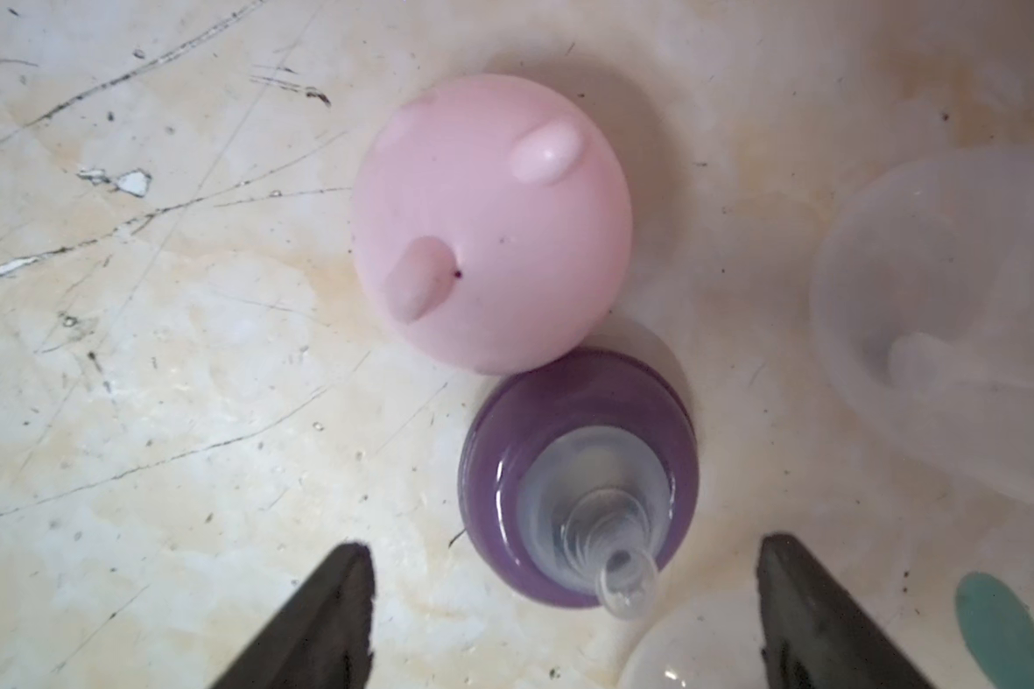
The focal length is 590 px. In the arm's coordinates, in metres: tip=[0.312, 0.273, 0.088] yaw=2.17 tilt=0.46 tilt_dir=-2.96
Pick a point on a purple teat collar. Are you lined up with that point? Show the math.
Purple teat collar: pixel (503, 468)
Spot straight below the gripper: (519, 461)
Error right in the picture: about -0.004 m
Error up in the picture: about -0.002 m
Picture right, in the arm's axes = (cos(yaw), sin(yaw)) = (cos(2.17), sin(2.17)) = (-0.564, 0.826)
Picture up, in the arm's axes = (-sin(yaw), cos(yaw)) = (-0.826, -0.564)
Move = error right * picture right + error up * picture up = -0.004 * (-0.564, 0.826) + (-0.002) * (-0.826, -0.564) = (0.004, -0.002) m
Target = tip + move = (0.312, 0.273) + (0.004, -0.002) = (0.316, 0.271) m
Length of the move = sqrt(0.004^2 + (-0.002)^2) = 0.004 m
Lined up (within 0.02 m)? 0.004 < 0.02, so yes
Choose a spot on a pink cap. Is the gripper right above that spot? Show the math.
Pink cap: pixel (486, 223)
Spot straight below the gripper: (519, 461)
Error right in the picture: about -0.010 m
Error up in the picture: about 0.056 m
Picture right, in the arm's axes = (cos(yaw), sin(yaw)) = (cos(2.17), sin(2.17)) = (-0.564, 0.826)
Picture up, in the arm's axes = (-sin(yaw), cos(yaw)) = (-0.826, -0.564)
Move = error right * picture right + error up * picture up = -0.010 * (-0.564, 0.826) + 0.056 * (-0.826, -0.564) = (-0.041, -0.040) m
Target = tip + move = (0.312, 0.273) + (-0.041, -0.040) = (0.271, 0.233) m
Length of the move = sqrt((-0.041)^2 + (-0.040)^2) = 0.057 m
Lined up (within 0.02 m)? 0.057 >= 0.02, so no
